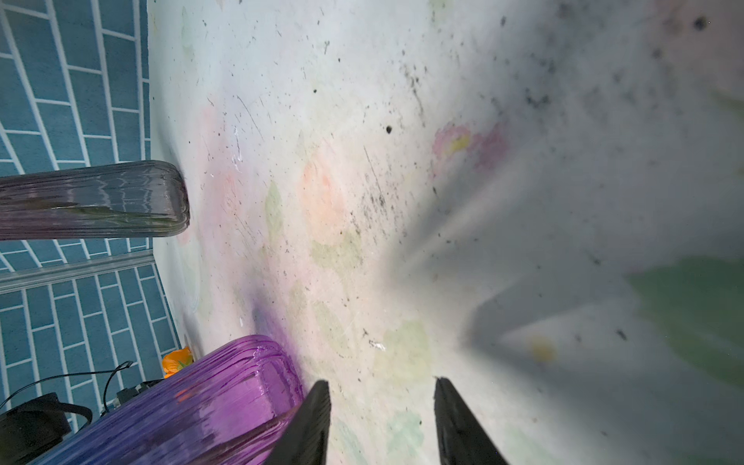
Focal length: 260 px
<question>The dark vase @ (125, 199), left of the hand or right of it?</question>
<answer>To center on the dark vase @ (125, 199), the arm must translate left.</answer>
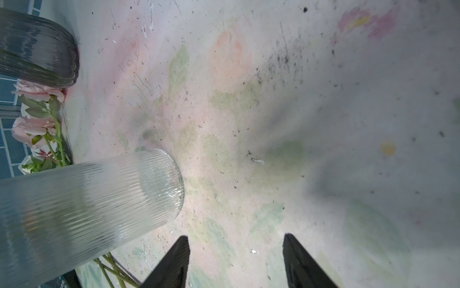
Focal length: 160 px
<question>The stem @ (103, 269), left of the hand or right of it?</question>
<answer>To center on the stem @ (103, 269), the arm must translate left.</answer>
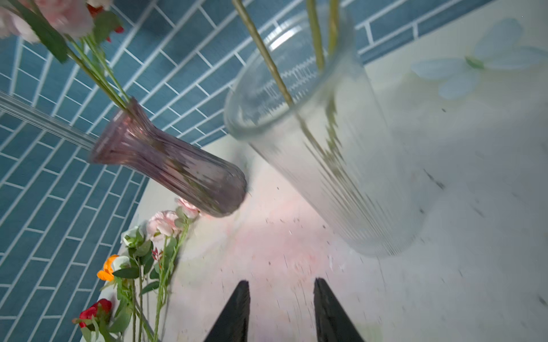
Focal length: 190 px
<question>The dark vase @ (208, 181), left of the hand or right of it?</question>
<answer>To center on the dark vase @ (208, 181), the arm must translate left.</answer>
